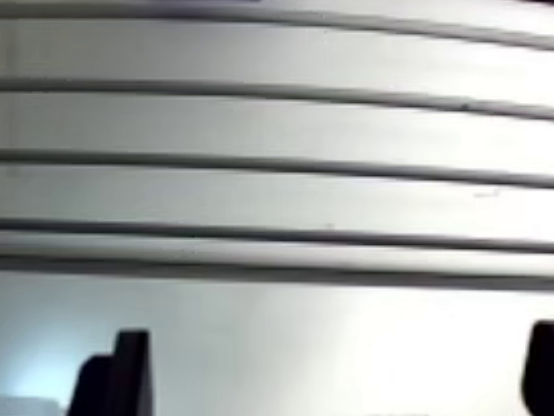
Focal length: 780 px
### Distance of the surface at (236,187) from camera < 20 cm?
no

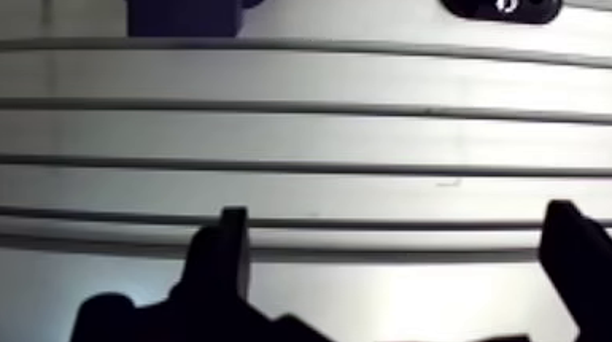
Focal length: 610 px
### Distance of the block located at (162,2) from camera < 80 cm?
yes

